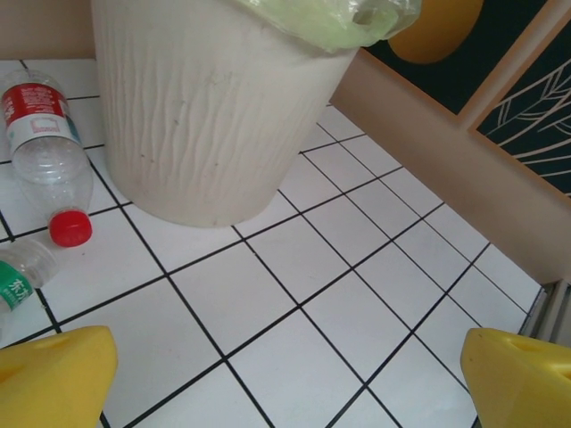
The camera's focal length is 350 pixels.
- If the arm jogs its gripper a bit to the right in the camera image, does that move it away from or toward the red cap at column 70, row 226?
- away from
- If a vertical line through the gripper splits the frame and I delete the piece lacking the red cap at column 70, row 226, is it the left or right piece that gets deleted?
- right
